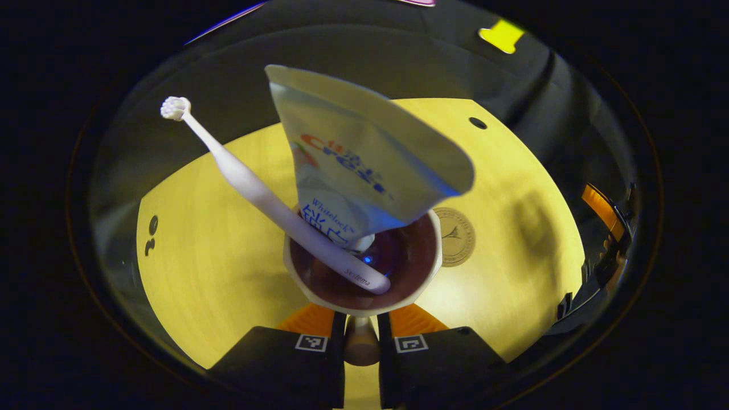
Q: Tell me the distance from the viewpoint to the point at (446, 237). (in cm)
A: 23
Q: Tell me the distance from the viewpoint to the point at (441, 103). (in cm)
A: 39
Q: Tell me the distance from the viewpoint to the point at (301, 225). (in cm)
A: 8
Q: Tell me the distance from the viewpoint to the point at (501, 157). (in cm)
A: 32
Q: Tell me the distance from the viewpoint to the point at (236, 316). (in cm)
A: 17
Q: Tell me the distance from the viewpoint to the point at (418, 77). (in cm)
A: 28
